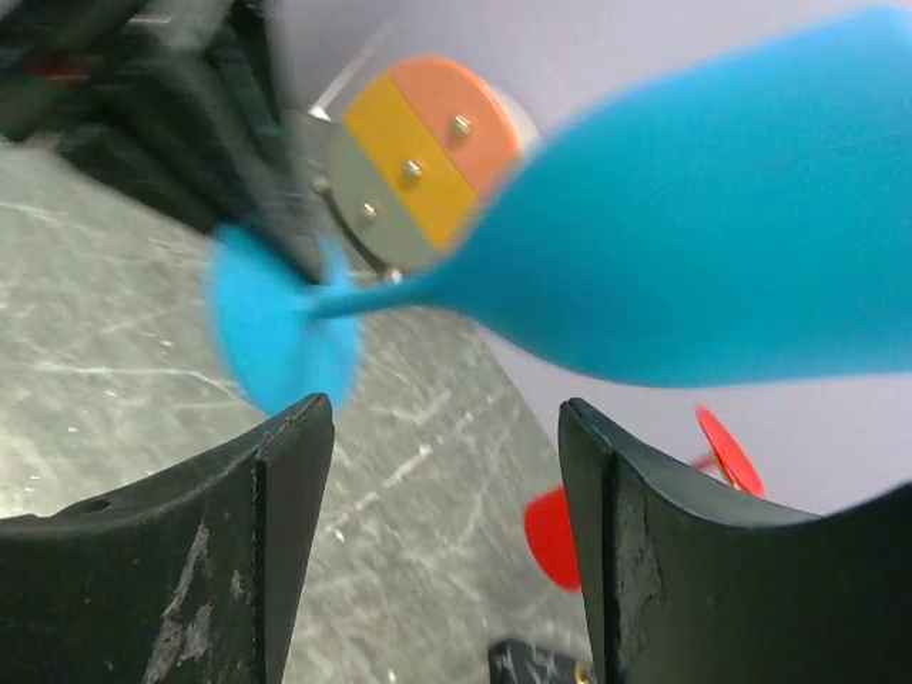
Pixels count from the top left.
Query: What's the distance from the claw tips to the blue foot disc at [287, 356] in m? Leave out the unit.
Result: 0.060
